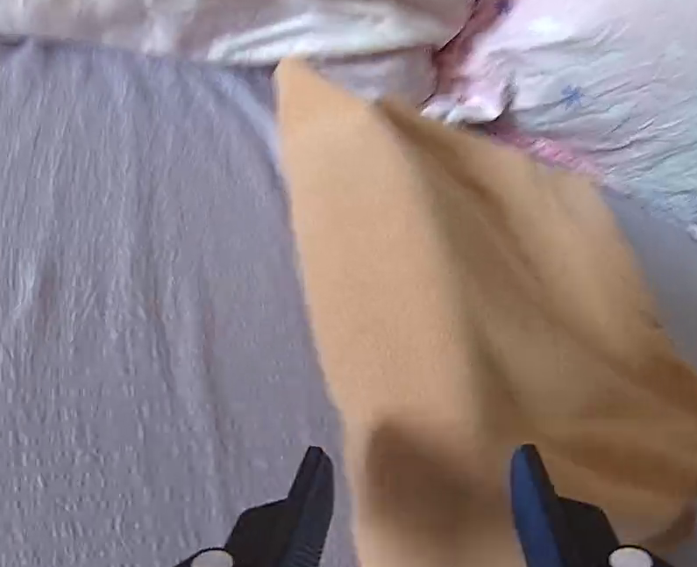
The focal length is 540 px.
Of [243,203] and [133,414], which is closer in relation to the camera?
[133,414]

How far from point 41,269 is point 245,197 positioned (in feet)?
0.366

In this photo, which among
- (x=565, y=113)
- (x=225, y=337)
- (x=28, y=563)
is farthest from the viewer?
(x=565, y=113)

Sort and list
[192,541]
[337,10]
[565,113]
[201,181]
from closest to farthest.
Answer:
1. [192,541]
2. [201,181]
3. [337,10]
4. [565,113]

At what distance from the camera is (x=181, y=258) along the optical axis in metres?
0.230

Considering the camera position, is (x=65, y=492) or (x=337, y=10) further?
(x=337, y=10)

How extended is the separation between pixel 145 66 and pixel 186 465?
0.252 metres

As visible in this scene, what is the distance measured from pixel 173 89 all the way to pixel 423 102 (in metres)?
0.218

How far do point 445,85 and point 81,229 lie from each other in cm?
34.7

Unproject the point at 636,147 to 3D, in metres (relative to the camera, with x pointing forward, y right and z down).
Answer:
(0.495, 0.295, -0.149)

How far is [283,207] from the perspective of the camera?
0.905 ft

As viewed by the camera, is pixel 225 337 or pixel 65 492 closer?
pixel 65 492

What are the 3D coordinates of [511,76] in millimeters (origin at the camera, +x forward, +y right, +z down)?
(451, 143, -192)

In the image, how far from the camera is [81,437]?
16.1 cm

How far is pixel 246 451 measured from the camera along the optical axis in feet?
0.614

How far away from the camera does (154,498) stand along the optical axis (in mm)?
160

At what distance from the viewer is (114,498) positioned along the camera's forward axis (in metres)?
0.154

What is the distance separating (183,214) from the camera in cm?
24.6

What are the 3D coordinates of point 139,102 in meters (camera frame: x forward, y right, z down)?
(0.284, -0.123, -0.105)

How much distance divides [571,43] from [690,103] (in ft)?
0.504

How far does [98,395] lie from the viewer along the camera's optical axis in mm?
174

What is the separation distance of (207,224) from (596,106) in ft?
1.302

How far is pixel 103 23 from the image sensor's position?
0.286 m
